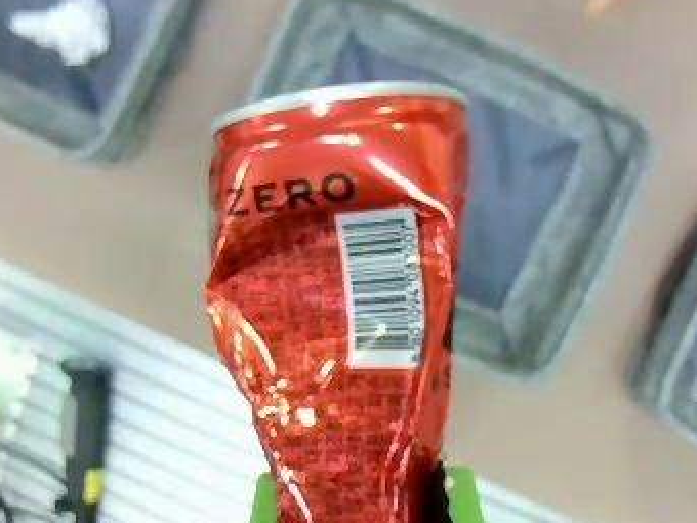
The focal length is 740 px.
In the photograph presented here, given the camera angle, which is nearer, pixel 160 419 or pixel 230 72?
pixel 230 72

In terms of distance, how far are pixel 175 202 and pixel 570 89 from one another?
32.8 cm

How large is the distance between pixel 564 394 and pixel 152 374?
42.7cm

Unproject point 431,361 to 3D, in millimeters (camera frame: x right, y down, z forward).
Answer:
(13, 15, 113)

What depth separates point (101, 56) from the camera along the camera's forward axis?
1.935 ft

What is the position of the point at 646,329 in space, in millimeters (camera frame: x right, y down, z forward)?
(257, 55, 614)

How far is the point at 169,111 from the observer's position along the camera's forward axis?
0.603 metres

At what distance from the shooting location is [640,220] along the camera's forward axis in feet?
1.980

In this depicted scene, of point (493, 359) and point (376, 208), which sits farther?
point (493, 359)

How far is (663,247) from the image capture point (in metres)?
0.606

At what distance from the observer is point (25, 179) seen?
0.614 m

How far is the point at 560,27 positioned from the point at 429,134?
524mm

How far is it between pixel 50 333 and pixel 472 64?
1.707 ft

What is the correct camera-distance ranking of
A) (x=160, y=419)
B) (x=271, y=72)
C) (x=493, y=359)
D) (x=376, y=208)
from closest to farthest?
(x=376, y=208) → (x=271, y=72) → (x=493, y=359) → (x=160, y=419)

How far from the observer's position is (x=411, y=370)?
111 millimetres

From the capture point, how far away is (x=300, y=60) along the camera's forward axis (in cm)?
58.1

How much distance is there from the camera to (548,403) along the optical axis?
24.70 inches

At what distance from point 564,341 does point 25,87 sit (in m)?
0.487

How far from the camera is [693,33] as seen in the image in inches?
22.84

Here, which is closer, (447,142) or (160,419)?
(447,142)

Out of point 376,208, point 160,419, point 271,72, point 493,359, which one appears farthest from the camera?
point 160,419

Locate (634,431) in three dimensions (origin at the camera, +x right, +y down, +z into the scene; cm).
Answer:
(25.7, 14.7, 62.8)

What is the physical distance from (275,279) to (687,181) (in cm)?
57.3
